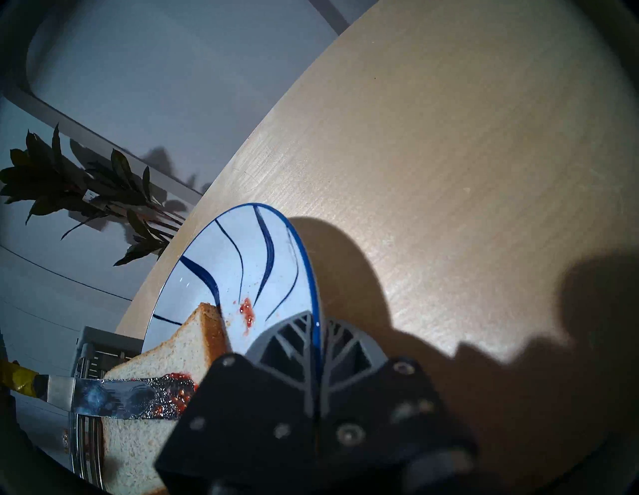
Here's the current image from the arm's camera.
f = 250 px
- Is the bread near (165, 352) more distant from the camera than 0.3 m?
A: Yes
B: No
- B
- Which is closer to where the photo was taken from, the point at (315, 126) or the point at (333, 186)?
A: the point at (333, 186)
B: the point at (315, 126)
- A
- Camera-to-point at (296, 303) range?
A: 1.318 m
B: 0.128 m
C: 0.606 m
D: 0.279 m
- B
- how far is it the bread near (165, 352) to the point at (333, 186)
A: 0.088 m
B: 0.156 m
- B
